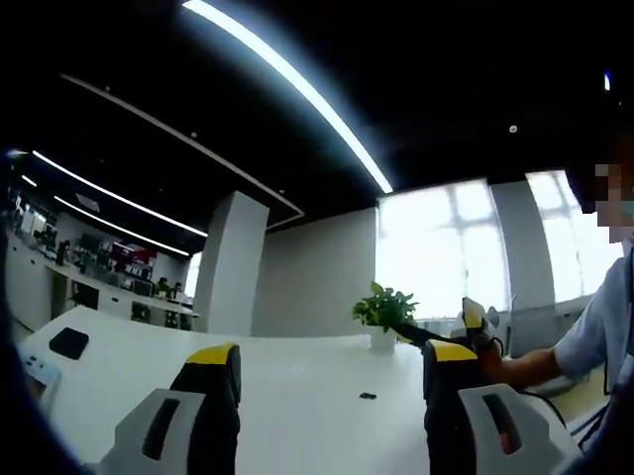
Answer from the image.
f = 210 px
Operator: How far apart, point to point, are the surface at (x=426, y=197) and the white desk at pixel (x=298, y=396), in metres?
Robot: I'd say 2.93 metres.
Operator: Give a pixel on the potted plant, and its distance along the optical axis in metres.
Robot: (x=384, y=312), 1.04 metres
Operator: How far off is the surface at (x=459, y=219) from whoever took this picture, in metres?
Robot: The camera is 2.28 metres from the surface at (x=459, y=219).
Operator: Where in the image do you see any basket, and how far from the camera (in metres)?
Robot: I'd need a view that shows the basket, and this one doesn't.
